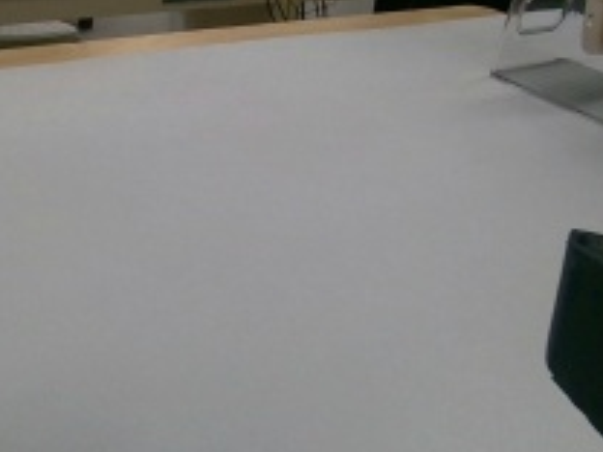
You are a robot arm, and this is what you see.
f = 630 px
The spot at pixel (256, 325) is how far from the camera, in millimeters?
about 230 mm

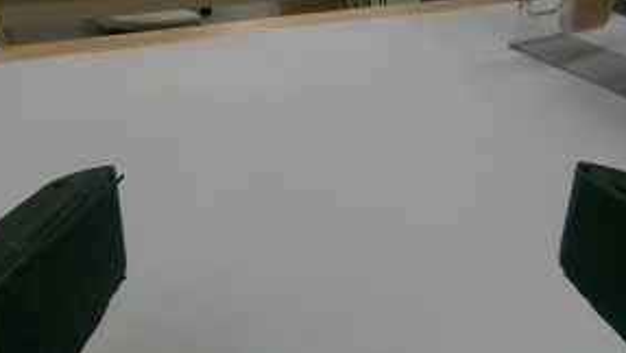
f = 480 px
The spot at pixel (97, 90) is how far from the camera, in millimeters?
about 337 mm

